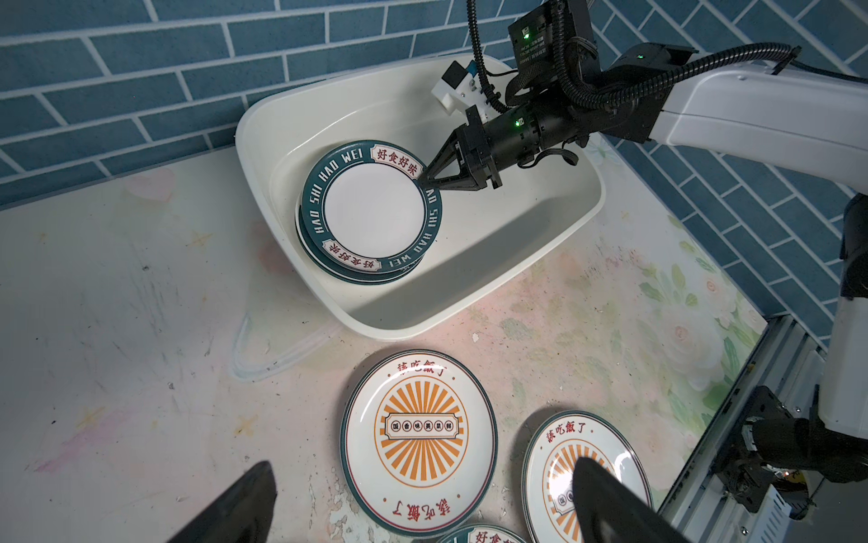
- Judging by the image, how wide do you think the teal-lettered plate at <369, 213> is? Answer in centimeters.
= 18.1
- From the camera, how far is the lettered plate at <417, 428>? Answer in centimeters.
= 35.2
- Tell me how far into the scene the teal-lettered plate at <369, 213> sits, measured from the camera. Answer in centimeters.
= 40.9
